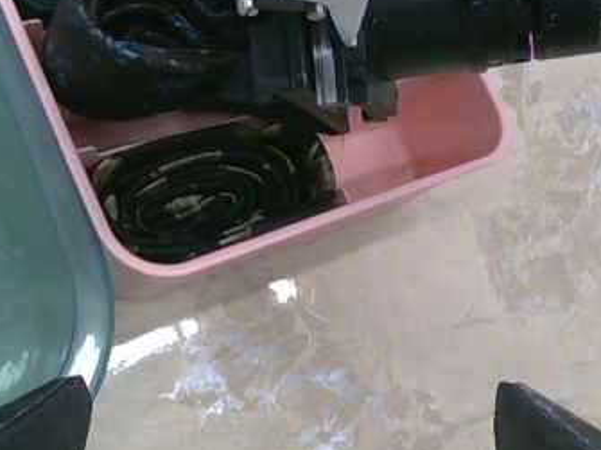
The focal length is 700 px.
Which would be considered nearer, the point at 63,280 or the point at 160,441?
the point at 63,280

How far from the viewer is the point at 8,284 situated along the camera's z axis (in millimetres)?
334

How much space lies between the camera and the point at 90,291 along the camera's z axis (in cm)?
27.5

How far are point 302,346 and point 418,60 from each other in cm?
19.3

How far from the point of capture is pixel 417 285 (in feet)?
1.423

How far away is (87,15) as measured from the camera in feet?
0.868

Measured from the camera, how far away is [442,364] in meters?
0.422

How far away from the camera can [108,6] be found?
0.282 metres

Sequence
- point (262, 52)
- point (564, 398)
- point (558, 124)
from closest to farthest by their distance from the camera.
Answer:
point (262, 52) < point (564, 398) < point (558, 124)

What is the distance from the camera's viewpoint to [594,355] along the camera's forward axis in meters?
0.477

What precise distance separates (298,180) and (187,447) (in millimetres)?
144

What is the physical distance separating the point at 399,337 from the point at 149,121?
19.4cm

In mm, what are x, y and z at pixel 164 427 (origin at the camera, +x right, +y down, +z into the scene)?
(-68, 101, 343)

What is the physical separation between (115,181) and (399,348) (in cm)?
19.6

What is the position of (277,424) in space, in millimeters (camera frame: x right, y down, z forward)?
(-12, 107, 367)

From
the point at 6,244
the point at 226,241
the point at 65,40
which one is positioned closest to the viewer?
the point at 65,40

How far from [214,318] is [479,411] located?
177mm

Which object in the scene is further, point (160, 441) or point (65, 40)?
point (160, 441)

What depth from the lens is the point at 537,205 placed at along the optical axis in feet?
1.642

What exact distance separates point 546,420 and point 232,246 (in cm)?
19.9

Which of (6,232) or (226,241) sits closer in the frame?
(226,241)

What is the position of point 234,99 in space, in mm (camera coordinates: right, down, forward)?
(-27, -50, 288)

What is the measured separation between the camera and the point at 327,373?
0.388 meters
